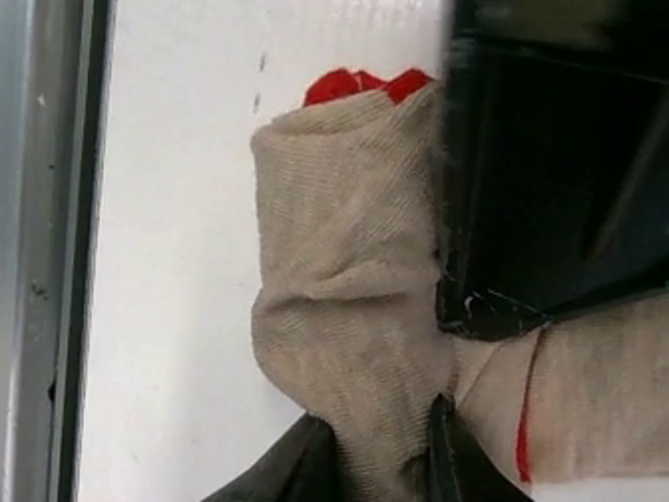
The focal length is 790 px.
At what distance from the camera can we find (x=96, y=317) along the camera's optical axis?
184mm

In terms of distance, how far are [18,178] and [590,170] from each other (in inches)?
5.24

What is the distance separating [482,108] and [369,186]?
0.038 metres

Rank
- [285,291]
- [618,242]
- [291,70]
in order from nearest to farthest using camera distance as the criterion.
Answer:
[618,242] < [285,291] < [291,70]

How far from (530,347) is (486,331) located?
1.3cm

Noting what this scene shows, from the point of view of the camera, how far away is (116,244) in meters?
0.180

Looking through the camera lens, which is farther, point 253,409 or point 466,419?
point 253,409

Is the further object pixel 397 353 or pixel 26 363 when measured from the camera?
pixel 26 363

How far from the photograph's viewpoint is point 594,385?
0.470 ft

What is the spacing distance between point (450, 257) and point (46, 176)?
10.2cm

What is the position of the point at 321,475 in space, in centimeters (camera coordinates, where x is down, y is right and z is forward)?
(3.7, -0.2, 12.7)

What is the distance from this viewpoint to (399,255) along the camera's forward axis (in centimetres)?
12.9

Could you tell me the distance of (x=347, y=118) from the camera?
132mm

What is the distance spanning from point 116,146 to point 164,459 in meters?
0.072

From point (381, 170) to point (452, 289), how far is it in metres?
0.023

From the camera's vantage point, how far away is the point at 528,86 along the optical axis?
0.285 feet

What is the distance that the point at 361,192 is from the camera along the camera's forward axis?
128 mm

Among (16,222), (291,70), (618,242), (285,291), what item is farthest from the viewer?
(16,222)

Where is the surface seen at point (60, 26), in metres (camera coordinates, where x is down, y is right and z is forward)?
(-0.047, -0.057, 0.176)

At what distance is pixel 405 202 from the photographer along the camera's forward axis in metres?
0.128

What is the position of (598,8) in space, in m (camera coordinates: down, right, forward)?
(-0.022, 0.024, 0.071)

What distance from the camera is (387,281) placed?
129mm

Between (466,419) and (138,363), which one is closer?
(466,419)
